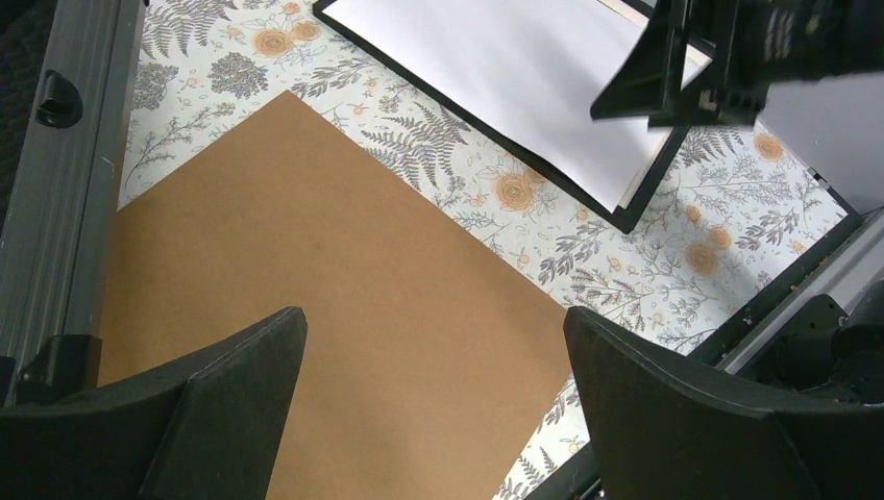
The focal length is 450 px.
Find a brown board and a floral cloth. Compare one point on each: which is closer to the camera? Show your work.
Brown board: pixel (280, 224), depth ≈ 41.5 cm
Floral cloth: pixel (741, 213), depth ≈ 52.4 cm
Depths: 41.5 < 52.4
Answer: brown board
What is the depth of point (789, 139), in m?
0.599
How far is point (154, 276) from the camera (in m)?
0.377
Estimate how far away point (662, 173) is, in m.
0.516
